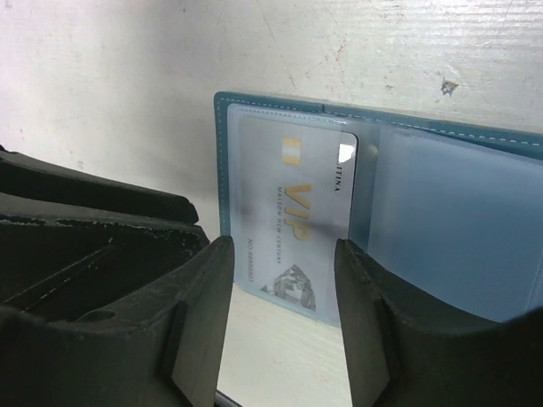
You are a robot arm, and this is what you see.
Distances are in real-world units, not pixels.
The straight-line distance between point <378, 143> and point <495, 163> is 4 cm.
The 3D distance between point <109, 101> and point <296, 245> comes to 15 cm.
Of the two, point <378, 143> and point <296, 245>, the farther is point <296, 245>.
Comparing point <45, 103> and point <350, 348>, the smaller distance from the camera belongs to point <350, 348>.
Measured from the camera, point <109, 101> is 24 cm away.
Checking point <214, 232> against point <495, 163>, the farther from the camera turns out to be point <214, 232>.
